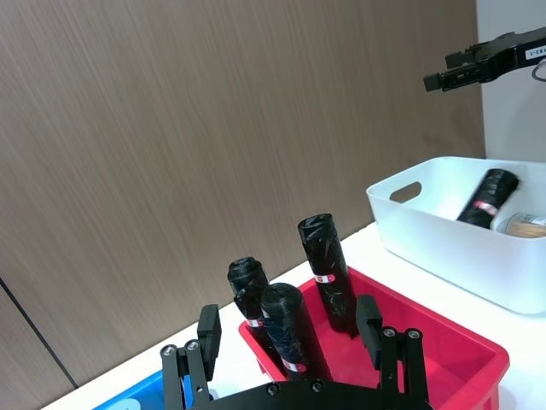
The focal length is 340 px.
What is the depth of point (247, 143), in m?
0.57
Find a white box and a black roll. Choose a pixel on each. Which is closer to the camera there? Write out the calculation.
White box: at (499, 266), depth ~ 37.9 cm
Black roll: at (288, 325), depth ~ 29.6 cm
Comparison: 29.6 < 37.9
Answer: black roll
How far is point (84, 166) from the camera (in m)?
0.47
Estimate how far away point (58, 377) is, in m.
0.50
